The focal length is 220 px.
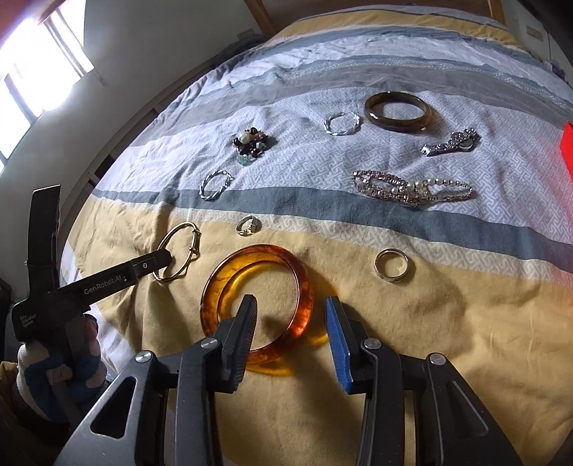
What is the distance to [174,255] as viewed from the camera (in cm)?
19.7

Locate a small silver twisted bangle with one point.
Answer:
[341, 122]

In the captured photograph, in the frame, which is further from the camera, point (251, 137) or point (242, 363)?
point (251, 137)

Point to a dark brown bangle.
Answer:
(398, 122)

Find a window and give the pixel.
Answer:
[29, 70]

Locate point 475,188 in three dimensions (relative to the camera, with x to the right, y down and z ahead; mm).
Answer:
(137, -35, 116)

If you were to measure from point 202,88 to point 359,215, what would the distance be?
2.996 feet

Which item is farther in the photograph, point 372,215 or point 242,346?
point 372,215

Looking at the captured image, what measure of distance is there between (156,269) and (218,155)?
0.161 metres

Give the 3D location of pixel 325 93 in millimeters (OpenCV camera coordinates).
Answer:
(50, -186, 251)

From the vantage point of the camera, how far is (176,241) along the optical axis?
8.23 inches

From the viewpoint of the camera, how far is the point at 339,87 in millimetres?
251

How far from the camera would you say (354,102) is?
0.221 metres

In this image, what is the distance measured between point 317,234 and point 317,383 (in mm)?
89

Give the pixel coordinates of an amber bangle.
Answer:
(304, 287)

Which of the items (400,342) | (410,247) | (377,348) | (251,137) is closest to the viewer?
(377,348)

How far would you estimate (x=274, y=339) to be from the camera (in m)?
0.114

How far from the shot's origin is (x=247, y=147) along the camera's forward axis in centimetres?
23.8

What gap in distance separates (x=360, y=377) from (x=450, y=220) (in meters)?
0.113

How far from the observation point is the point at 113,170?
1.780 ft

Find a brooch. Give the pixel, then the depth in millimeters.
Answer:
(449, 142), 147 millimeters

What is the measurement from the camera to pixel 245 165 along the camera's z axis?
0.226 metres
